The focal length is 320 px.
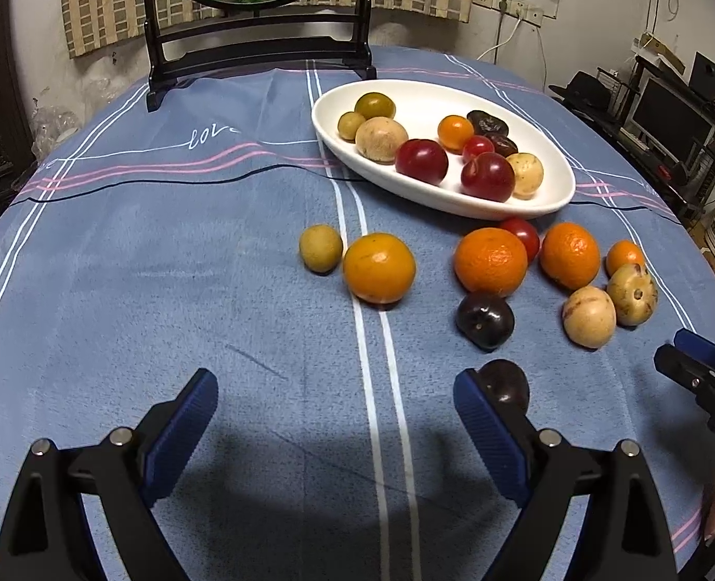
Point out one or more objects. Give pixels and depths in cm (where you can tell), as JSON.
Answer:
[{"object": "white oval dish", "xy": [329, 129]}, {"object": "small green fruit", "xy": [320, 247], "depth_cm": 17.3}]

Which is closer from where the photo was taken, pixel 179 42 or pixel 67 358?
pixel 67 358

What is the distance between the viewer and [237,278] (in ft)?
0.57

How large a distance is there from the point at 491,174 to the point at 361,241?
11.6 centimetres

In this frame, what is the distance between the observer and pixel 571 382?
151 millimetres

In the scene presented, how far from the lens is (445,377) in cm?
15.1

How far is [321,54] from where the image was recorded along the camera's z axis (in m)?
0.42

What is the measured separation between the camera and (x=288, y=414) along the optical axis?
13.3 cm

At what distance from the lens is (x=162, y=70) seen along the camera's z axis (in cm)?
35.0

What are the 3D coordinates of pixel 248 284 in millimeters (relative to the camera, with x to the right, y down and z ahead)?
(-61, -3, 172)

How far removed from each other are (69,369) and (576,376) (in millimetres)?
296

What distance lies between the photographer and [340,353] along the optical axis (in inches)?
6.07

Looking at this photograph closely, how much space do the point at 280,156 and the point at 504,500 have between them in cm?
27.4

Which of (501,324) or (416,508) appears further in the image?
(501,324)

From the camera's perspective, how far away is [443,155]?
0.674ft

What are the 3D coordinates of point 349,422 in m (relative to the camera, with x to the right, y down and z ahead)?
(-0.003, 0.059, 0.134)

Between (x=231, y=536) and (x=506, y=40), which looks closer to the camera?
(x=231, y=536)

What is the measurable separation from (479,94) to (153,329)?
518 millimetres
